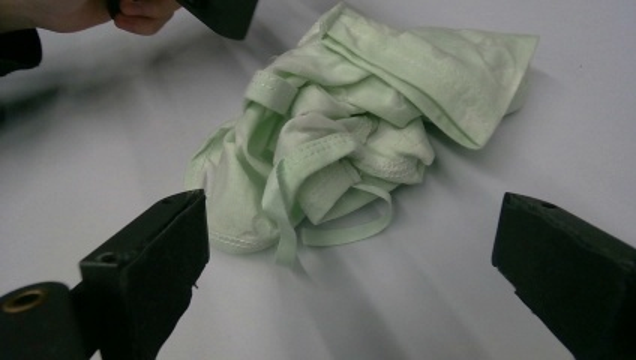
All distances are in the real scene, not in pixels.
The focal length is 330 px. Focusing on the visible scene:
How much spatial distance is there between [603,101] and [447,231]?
112 millimetres

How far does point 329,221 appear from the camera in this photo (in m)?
0.153

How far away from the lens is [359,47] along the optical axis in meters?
0.142

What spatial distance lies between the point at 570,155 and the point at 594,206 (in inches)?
1.08

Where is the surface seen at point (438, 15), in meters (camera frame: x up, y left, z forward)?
(0.117, -0.087, 0.232)

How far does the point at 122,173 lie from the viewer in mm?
202

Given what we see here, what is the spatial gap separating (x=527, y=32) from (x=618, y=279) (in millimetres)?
202

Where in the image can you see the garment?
(360, 135)

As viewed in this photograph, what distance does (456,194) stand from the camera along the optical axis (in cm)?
15.3

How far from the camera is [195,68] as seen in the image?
0.250 m

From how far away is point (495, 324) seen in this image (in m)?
0.121

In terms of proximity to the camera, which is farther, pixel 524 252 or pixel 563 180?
pixel 563 180

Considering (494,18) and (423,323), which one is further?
(494,18)

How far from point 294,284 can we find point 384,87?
0.094 meters

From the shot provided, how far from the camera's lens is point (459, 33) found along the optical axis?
0.163m

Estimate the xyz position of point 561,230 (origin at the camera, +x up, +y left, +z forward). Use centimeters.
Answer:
(-1.1, -5.2, 6.9)

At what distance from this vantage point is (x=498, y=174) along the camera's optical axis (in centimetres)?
15.4

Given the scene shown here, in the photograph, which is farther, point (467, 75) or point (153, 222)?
point (467, 75)
